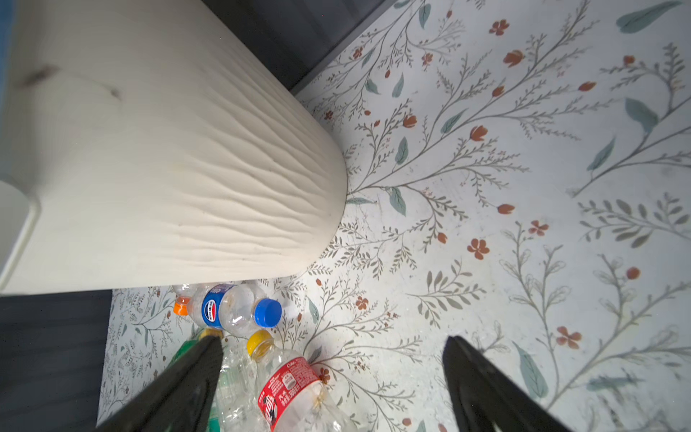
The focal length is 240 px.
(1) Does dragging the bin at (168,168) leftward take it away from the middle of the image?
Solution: Yes
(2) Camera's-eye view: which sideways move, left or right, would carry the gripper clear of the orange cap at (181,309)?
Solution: Right
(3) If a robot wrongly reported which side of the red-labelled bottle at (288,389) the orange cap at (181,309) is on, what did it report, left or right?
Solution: Right
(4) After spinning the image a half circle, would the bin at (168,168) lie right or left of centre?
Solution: Right
